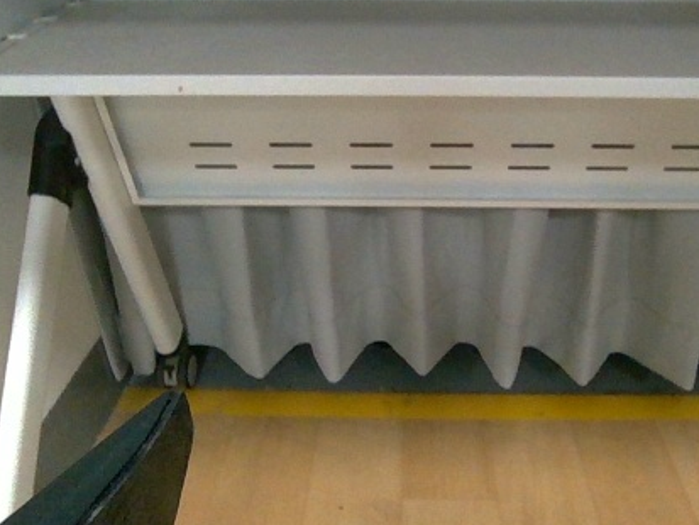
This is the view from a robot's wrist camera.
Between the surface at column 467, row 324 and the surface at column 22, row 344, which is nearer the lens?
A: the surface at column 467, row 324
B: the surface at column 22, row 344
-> B
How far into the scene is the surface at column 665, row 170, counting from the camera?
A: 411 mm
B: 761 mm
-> B
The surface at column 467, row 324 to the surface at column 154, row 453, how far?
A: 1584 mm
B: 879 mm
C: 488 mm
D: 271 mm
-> B
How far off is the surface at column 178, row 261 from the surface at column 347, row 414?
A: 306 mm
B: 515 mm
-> A
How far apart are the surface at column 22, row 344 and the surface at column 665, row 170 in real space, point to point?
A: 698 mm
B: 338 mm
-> A
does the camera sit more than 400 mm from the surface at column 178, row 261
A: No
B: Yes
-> B
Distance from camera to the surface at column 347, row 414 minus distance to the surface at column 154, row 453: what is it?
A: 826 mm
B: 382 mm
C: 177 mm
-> A
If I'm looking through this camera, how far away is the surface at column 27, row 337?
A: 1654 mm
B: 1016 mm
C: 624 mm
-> C
